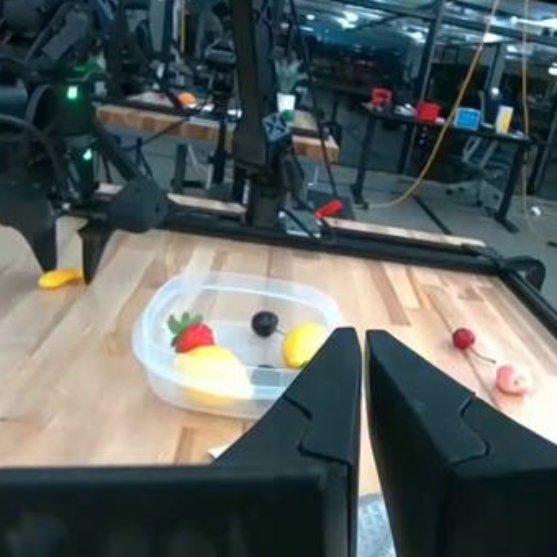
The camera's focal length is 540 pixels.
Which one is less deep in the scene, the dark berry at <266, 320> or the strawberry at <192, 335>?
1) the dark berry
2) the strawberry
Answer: 2
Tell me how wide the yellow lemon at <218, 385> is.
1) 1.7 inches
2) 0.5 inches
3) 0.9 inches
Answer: 1
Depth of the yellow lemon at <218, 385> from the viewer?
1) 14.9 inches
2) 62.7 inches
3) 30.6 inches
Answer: 1
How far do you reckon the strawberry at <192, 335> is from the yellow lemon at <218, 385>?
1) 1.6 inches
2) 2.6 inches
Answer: 2
